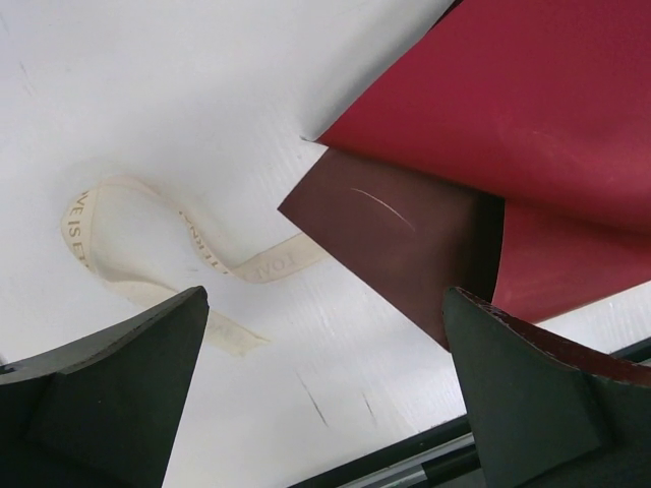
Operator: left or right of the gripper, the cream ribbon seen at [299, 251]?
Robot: left
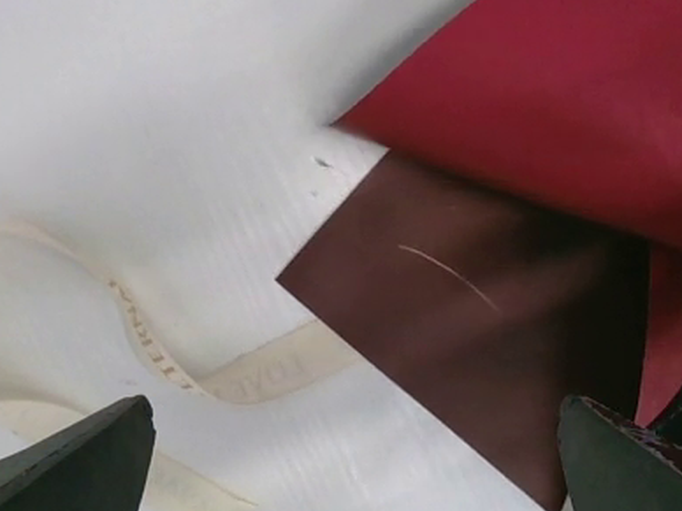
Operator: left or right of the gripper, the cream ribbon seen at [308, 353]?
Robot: left
